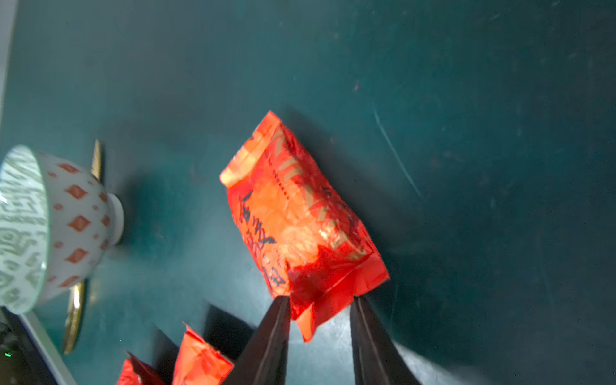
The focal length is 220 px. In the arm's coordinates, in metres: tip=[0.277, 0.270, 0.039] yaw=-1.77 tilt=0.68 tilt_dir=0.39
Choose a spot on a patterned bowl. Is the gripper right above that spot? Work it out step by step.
Patterned bowl: at (66, 219)
Spot straight below the gripper: (313, 311)
Offset right in the image ≈ -0.181 m
Offset up in the image ≈ 0.035 m
Image right, in the arm's axes = (cos(yaw), sin(yaw)) = (cos(-1.77), sin(-1.77)) = (-0.198, -0.980)
Image up, in the arm's axes = (-sin(yaw), cos(yaw)) = (0.980, -0.198)
Move = offset right × image right + offset up × image up = -0.181 × (-0.198, -0.980) + 0.035 × (0.980, -0.198) = (0.070, 0.170) m
New position = tip + move = (0.277, 0.270) + (0.070, 0.170) = (0.347, 0.440) m
Distance to move = √(0.070² + 0.170²) = 0.184 m
Lined up (within 0.02 m)? 0.184 ≥ 0.02, so no
